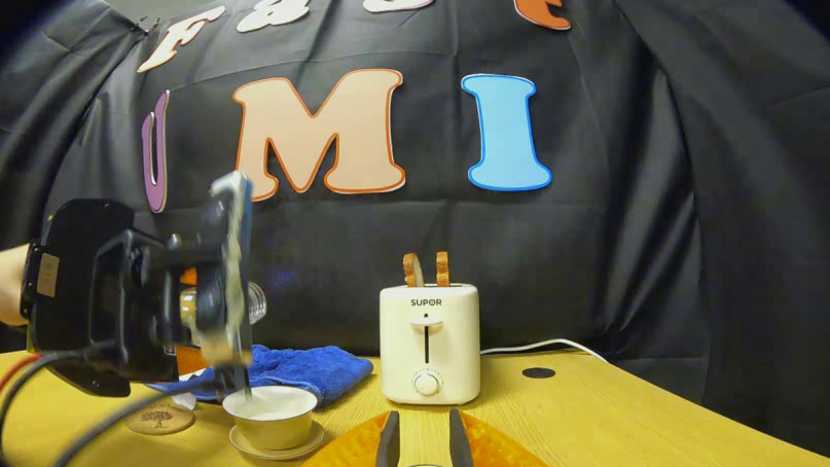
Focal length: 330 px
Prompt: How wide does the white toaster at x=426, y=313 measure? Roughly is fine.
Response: Best guess: 5 in.

